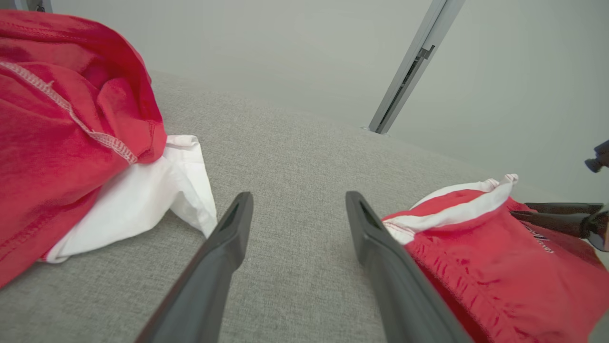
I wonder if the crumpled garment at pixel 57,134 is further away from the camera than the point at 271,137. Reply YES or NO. NO.
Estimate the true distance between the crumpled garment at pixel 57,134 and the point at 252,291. 15.5 centimetres.
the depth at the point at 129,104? 20.8 centimetres.
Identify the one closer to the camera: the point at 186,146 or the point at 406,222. The point at 406,222.
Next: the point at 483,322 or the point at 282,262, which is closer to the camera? The point at 483,322.
